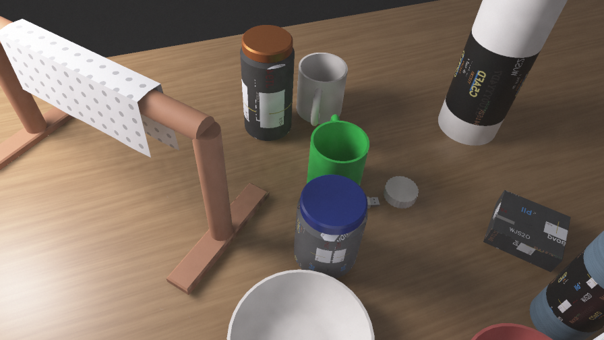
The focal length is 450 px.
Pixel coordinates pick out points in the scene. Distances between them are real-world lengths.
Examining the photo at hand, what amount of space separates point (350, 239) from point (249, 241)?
0.474 feet

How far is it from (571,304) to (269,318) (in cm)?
29.8

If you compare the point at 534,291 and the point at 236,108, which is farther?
the point at 236,108

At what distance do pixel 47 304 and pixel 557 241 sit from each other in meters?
0.575

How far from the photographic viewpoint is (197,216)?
1.850 feet

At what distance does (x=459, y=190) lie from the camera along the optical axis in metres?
0.612

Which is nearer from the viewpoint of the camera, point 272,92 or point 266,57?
point 266,57

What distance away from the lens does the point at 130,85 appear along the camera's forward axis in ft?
1.383

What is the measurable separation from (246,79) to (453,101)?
0.293 m

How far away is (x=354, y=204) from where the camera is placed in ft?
1.492

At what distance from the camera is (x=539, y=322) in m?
0.486

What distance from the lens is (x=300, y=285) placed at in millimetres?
490

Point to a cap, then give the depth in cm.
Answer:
(400,192), 58.7 cm

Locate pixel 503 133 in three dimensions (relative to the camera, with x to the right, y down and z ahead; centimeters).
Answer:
(30.5, -5.6, 68.9)

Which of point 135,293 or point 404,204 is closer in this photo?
point 135,293

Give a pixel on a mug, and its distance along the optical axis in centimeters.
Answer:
(319,90), 62.5 centimeters

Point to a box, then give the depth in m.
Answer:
[528, 231], 0.539 m

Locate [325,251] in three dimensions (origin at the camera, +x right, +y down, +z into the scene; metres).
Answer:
(0.025, 0.084, 0.466)

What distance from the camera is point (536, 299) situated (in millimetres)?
496

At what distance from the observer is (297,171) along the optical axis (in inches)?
24.38
